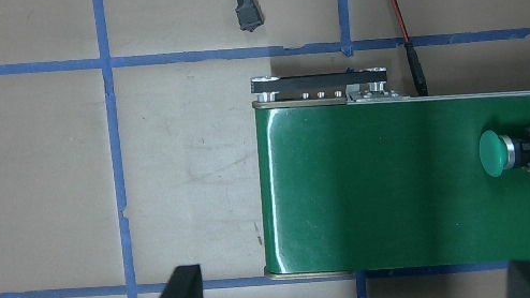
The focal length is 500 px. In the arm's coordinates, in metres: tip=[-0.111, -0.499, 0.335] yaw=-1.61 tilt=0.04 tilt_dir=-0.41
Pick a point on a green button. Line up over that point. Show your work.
Green button: pixel (494, 152)
Spot straight below the gripper: (324, 137)
Offset right in the picture ≈ 0.140 m
Offset up in the picture ≈ -0.013 m
Picture right, in the arm's axes = (cos(yaw), sin(yaw)) = (cos(-1.61), sin(-1.61)) = (-0.039, -0.999)
Picture up, in the arm's axes = (-sin(yaw), cos(yaw)) = (0.999, -0.039)
Move = offset right * picture right + offset up * picture up = 0.140 * (-0.039, -0.999) + (-0.013) * (0.999, -0.039) = (-0.018, -0.139) m
Goal = tip + move = (-0.111, -0.499) + (-0.018, -0.139) = (-0.129, -0.638) m
Length of the move = sqrt((-0.018)^2 + (-0.139)^2) = 0.140 m
Lined up to begin with (within 0.02 m)? 0.140 >= 0.02, so no
